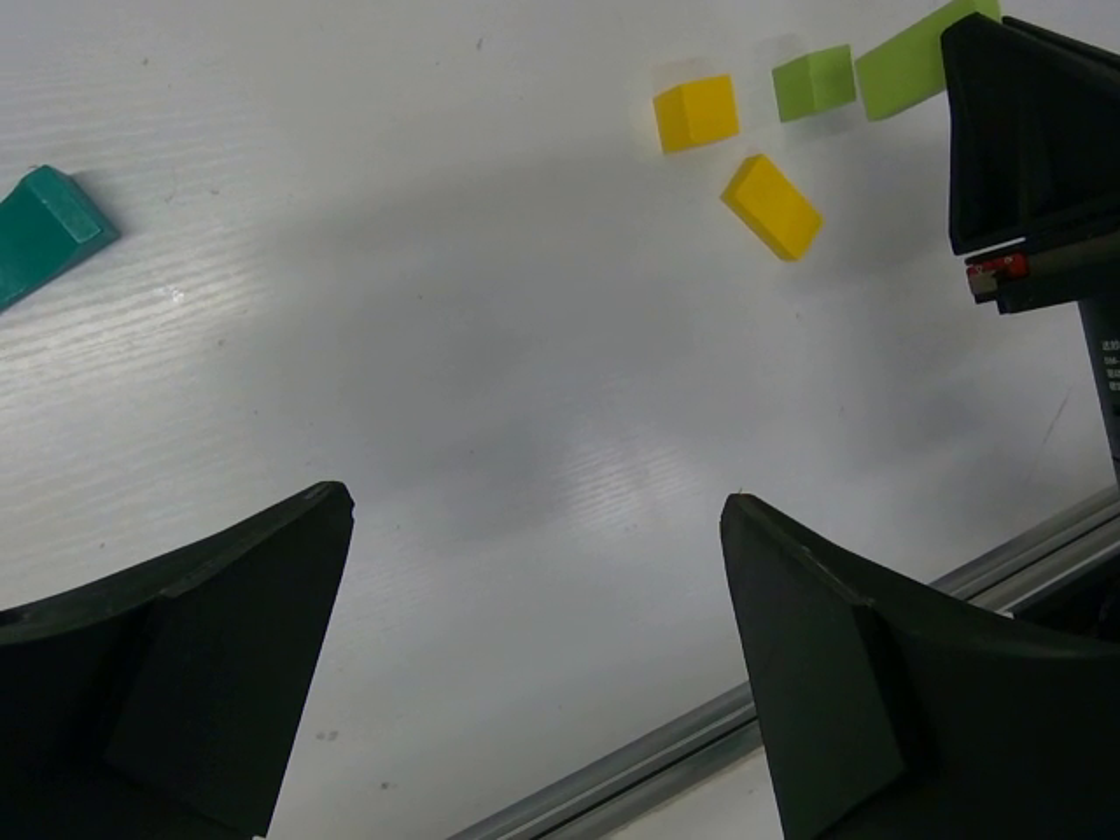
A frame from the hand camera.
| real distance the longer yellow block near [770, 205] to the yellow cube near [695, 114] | 63 millimetres. |
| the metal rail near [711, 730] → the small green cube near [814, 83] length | 342 millimetres. |
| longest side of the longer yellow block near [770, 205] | 53 millimetres. |
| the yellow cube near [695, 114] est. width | 35 millimetres. |
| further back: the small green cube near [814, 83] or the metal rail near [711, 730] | The metal rail. |
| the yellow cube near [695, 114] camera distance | 291 millimetres. |
